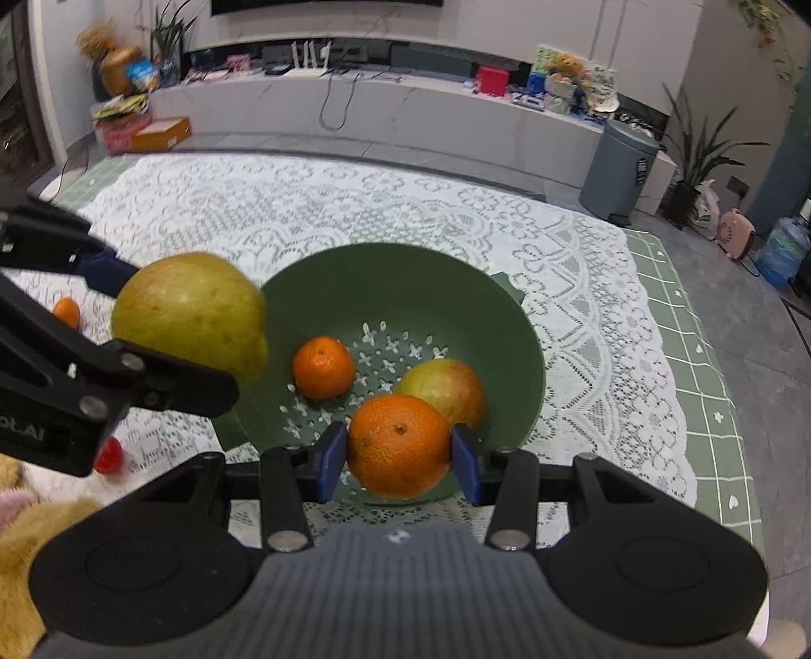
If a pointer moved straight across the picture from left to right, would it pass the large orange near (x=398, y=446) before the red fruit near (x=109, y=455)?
No.
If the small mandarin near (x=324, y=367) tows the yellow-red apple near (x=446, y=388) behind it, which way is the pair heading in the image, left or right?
Left.
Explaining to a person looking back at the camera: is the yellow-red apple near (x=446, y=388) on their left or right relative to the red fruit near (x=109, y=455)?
Left.
